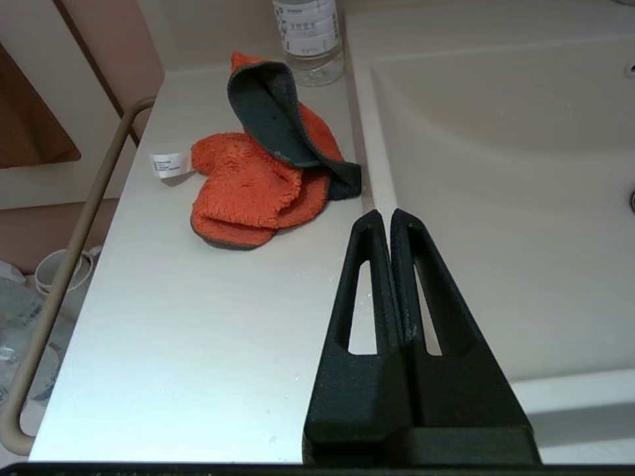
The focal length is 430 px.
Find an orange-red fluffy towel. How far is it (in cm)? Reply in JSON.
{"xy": [264, 196], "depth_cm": 33.1}
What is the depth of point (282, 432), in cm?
24.9
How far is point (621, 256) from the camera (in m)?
0.373
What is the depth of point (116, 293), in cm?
32.1
